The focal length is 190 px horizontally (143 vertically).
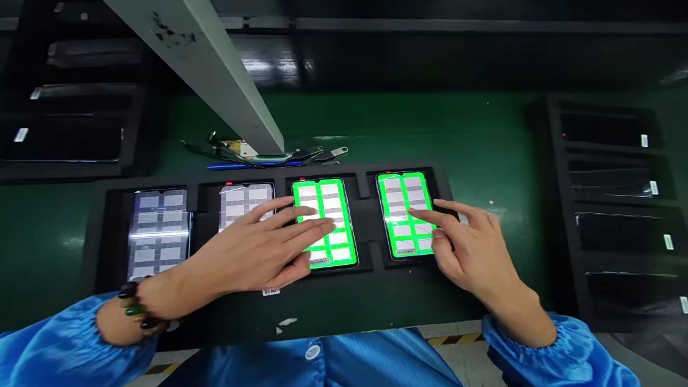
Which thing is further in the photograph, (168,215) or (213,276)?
(168,215)

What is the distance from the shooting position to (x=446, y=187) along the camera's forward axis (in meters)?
0.29

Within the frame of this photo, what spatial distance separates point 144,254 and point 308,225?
235 mm

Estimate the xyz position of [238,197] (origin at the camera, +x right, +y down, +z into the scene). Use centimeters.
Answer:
(-15.0, 0.7, 27.4)

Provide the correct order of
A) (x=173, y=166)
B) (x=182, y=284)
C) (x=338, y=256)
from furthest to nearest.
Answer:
1. (x=173, y=166)
2. (x=338, y=256)
3. (x=182, y=284)

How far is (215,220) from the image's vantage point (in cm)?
26.7

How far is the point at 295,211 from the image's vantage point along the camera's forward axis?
0.21 meters

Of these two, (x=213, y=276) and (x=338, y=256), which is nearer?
(x=213, y=276)

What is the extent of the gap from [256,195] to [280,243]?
0.400 ft

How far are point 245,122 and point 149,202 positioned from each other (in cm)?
20.5

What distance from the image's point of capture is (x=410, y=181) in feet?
0.98

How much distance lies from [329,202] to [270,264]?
132 mm

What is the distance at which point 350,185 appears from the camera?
30.3cm

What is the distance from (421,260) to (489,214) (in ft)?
0.39

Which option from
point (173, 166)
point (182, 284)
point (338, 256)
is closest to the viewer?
point (182, 284)

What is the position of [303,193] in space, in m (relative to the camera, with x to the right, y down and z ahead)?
(-0.058, 0.000, 0.281)

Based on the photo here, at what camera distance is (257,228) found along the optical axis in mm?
194

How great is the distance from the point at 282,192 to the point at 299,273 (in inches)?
5.54

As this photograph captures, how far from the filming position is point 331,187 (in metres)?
0.29

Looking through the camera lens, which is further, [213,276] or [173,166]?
[173,166]

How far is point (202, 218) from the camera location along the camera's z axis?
0.27 meters

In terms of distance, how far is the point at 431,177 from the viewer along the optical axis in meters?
0.30

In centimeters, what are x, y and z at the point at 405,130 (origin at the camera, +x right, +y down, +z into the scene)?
(11.1, -15.0, 35.9)
